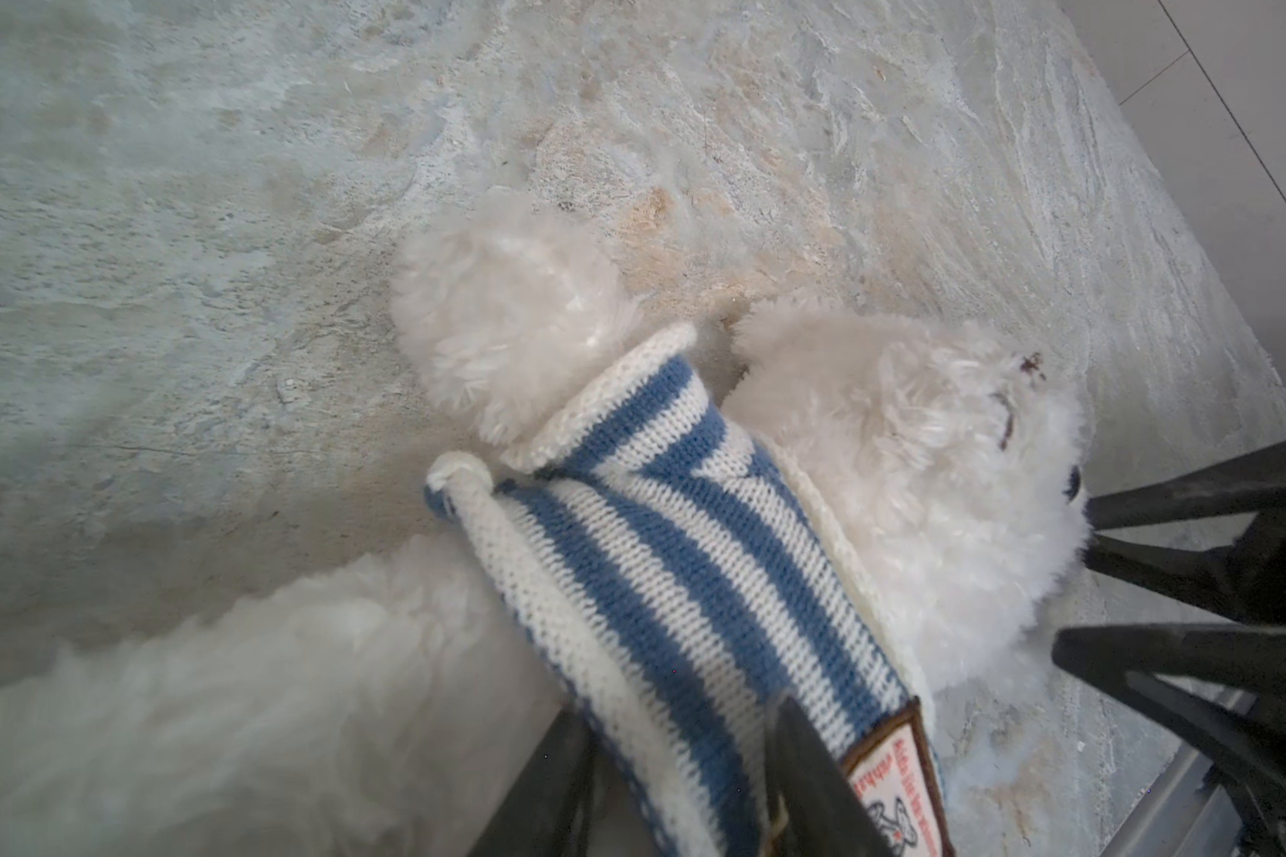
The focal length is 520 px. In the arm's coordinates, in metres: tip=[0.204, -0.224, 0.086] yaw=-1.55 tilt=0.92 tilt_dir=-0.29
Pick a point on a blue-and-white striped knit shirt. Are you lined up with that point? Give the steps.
Blue-and-white striped knit shirt: pixel (665, 527)
Spot straight below the gripper: (673, 724)
Offset right in the picture ≈ -0.002 m
Offset up in the picture ≈ 0.033 m
Picture right, in the arm's axes = (cos(yaw), sin(yaw)) = (cos(-1.55), sin(-1.55)) = (0.021, -1.000)
Picture up, in the arm's axes = (-sin(yaw), cos(yaw)) = (1.000, 0.021)
Move = offset right * picture right + offset up * picture up = -0.002 * (0.021, -1.000) + 0.033 * (1.000, 0.021) = (0.033, 0.003) m
Goal = tip + move = (0.204, -0.224) + (0.033, 0.003) = (0.237, -0.221) m
Length of the move = sqrt(0.033^2 + 0.003^2) = 0.033 m
Lined up (within 0.02 m)? 0.033 >= 0.02, so no
